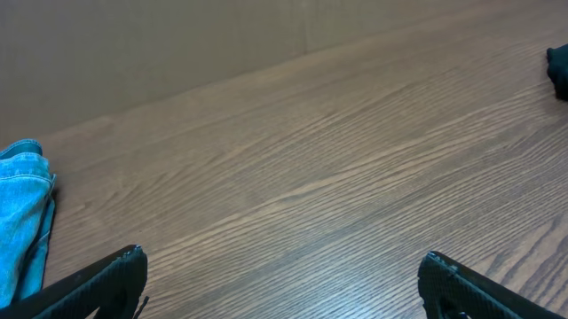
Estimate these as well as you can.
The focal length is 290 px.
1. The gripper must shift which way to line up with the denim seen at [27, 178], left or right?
left
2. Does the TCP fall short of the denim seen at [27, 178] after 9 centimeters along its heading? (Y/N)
Y
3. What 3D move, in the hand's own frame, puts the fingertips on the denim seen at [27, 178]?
left by 29.4 centimeters, down by 9.0 centimeters, forward by 21.2 centimeters
